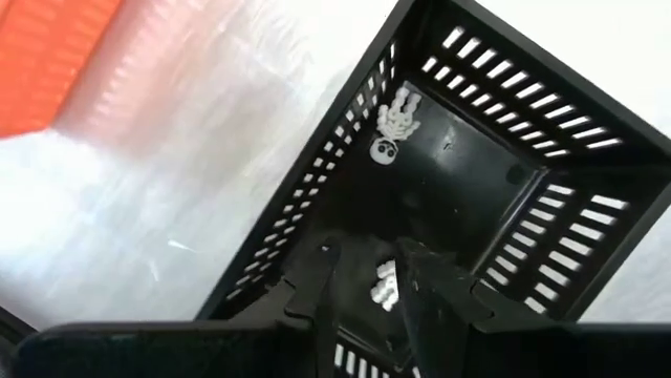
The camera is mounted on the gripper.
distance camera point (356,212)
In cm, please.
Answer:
16.7
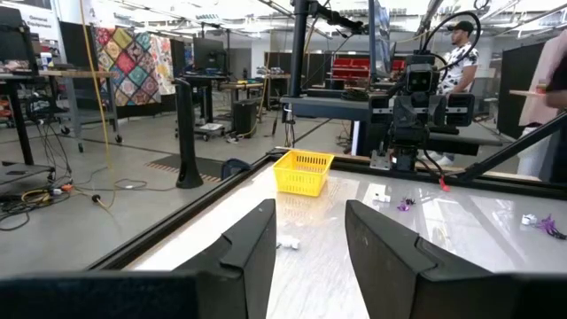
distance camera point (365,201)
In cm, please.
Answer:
58.1
